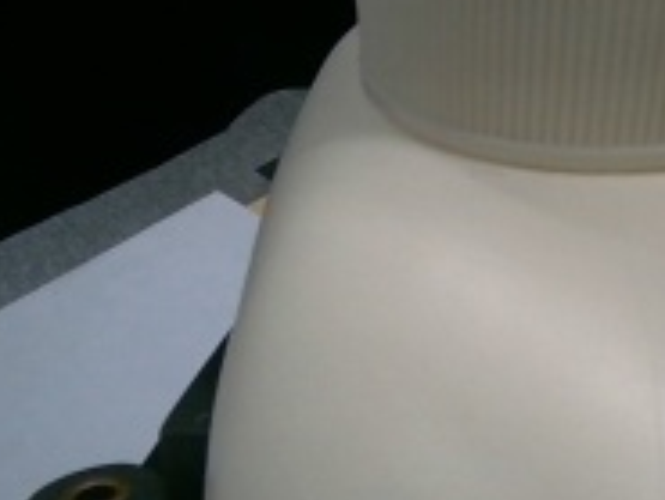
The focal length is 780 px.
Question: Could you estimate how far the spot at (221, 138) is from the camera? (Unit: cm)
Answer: approximately 160.5 cm

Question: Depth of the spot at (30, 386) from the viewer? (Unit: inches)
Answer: approximately 15.8 in

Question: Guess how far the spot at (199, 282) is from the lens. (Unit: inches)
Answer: approximately 17.6 in

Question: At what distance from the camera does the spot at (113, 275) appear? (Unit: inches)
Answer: approximately 18.1 in

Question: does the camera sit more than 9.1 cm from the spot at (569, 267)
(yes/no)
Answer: no

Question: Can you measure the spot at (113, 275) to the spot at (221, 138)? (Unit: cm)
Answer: approximately 117.3 cm

